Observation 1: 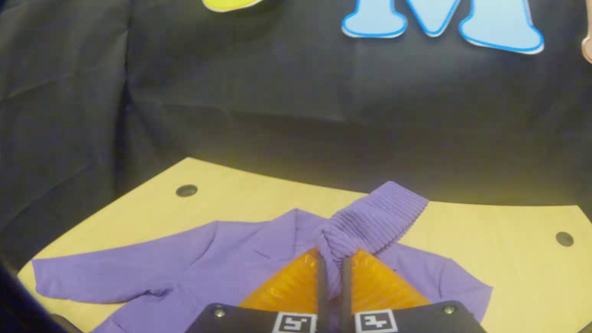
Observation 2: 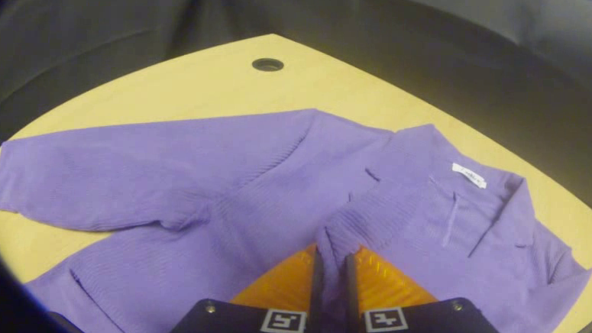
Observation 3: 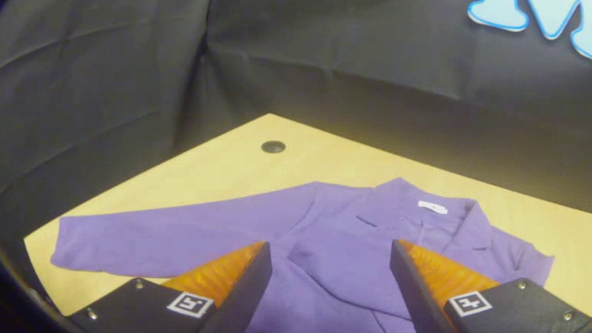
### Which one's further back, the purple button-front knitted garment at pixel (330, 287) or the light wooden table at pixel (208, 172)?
the light wooden table

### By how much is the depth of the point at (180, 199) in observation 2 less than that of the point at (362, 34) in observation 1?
6.9 inches

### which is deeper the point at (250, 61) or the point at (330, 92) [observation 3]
the point at (250, 61)

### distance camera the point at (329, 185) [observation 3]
16.1 inches

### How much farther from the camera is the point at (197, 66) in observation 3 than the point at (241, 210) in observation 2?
24.2 inches

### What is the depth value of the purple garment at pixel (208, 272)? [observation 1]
12.5 inches

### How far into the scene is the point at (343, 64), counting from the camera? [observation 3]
19.6 inches

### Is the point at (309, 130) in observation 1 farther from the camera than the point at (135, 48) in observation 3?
no

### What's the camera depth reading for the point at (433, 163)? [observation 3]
19.0 inches

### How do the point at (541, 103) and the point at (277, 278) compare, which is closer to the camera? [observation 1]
the point at (277, 278)

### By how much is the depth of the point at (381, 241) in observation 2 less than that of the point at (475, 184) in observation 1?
9.0 inches

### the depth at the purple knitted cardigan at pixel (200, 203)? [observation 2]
7.3 inches

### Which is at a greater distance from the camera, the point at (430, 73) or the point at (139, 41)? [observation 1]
the point at (139, 41)

